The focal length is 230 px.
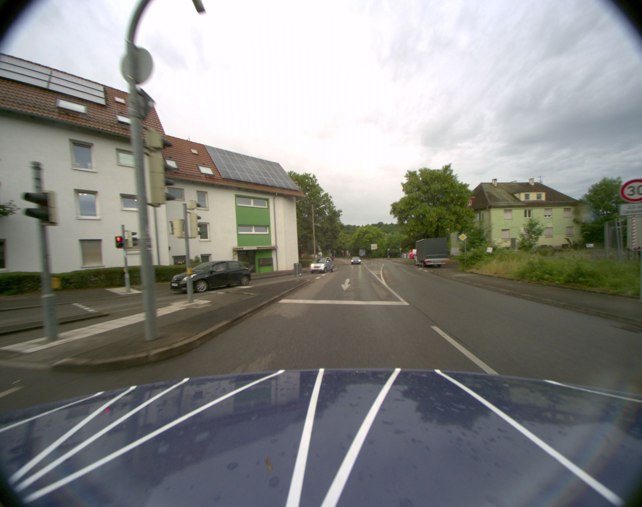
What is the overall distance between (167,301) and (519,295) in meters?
13.2

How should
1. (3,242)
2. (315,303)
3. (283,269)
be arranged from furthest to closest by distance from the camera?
(283,269), (3,242), (315,303)

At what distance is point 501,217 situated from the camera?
108ft

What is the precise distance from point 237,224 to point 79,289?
1189 cm

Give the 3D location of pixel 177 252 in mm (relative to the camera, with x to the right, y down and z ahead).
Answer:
(-11689, -306, 18188)

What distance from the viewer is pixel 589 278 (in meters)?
7.74

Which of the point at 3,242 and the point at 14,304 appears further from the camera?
the point at 3,242

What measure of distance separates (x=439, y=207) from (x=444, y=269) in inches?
422

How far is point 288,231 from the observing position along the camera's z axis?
84.6ft

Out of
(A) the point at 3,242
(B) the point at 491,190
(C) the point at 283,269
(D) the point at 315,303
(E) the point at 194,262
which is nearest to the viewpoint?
(D) the point at 315,303

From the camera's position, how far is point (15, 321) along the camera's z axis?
22.2 ft

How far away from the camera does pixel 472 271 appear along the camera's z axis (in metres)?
16.0

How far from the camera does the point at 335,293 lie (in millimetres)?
9642

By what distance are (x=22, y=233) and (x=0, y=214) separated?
4.74 ft

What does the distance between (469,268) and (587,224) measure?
102 feet

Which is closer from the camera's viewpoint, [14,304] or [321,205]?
[14,304]

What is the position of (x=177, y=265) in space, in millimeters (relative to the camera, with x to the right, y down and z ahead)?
(-11635, 771, 18160)

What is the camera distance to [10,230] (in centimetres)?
1092

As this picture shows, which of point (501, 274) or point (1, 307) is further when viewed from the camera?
point (501, 274)

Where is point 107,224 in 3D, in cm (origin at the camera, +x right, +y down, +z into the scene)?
(-1259, -186, 1322)

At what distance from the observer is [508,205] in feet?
106

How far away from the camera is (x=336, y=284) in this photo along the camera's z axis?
12798 mm

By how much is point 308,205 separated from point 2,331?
35.3 metres
